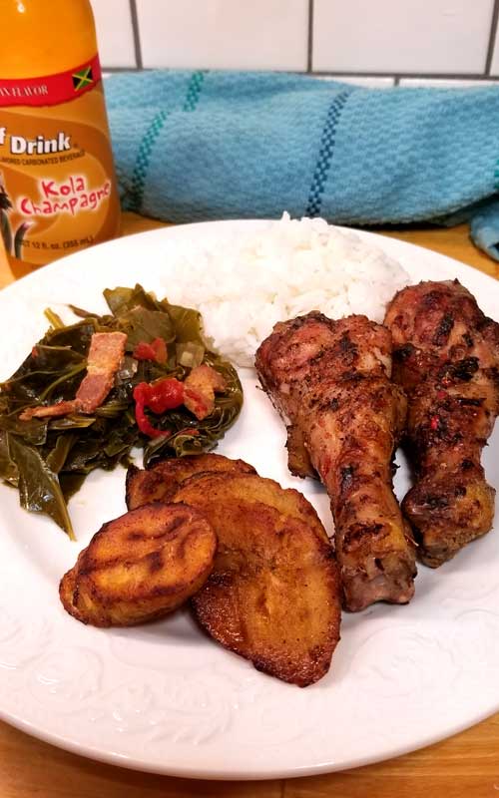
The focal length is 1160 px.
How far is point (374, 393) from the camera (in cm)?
40.5
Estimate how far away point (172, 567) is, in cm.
34.9
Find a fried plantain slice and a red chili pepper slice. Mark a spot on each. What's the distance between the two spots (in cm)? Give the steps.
Fried plantain slice: pixel (267, 576), depth ~ 36.4 cm
Red chili pepper slice: pixel (156, 402), depth ~ 44.0 cm
Offset across the image ~ 6.8 cm
Depth offset = 44.0 - 36.4 = 7.6 cm
Distance = sqrt(offset across the image**2 + depth offset**2) = sqrt(6.8**2 + 7.6**2) = 10.2 cm
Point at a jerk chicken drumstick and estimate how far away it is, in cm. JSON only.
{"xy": [345, 442], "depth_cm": 39.6}
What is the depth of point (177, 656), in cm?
36.0
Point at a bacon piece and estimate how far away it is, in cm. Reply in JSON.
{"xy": [92, 379], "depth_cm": 43.9}
